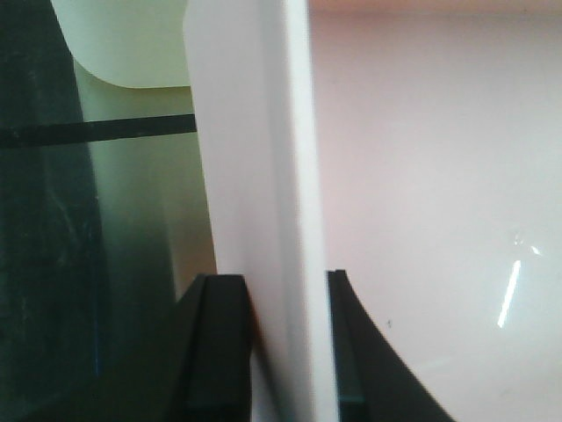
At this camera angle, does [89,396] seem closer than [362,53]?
Yes

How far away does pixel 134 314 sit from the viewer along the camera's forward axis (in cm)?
27.8

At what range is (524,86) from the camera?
0.22m

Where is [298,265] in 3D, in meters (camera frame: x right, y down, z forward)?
(0.005, 0.012, 0.072)

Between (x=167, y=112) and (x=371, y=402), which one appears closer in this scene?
(x=371, y=402)

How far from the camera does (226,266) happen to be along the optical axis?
5.59 inches

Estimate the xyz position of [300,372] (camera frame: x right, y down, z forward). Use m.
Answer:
(0.005, 0.030, 0.073)

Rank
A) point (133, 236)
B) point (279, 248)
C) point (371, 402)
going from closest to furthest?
point (371, 402), point (279, 248), point (133, 236)

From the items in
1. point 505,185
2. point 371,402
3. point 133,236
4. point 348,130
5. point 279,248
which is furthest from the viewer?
point 133,236

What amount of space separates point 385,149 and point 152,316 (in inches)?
7.22

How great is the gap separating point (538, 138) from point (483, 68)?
4.7 cm

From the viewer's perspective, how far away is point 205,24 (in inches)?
4.96

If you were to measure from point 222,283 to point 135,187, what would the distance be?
223 mm

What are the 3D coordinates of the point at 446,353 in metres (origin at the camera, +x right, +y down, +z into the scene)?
(0.079, 0.072, 0.196)

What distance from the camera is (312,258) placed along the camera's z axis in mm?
71

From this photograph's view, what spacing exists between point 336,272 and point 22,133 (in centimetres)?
28.1

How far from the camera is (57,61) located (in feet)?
1.08

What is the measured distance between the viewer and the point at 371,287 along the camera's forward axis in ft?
0.61

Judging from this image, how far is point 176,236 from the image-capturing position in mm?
303

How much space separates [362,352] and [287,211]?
0.03 metres

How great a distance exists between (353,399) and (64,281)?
0.26 metres

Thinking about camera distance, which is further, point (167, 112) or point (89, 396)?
point (167, 112)

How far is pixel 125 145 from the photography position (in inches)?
12.47
